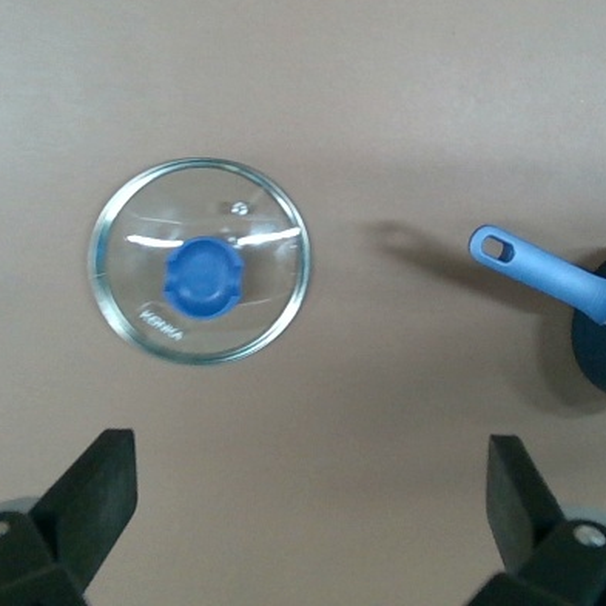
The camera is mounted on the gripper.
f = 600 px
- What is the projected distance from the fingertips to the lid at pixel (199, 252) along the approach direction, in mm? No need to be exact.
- 278mm
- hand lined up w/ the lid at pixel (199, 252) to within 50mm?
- No
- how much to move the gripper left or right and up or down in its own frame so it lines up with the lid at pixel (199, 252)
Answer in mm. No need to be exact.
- 101mm to the left, 31mm up
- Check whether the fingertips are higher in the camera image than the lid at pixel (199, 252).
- No
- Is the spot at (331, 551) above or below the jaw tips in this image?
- Below
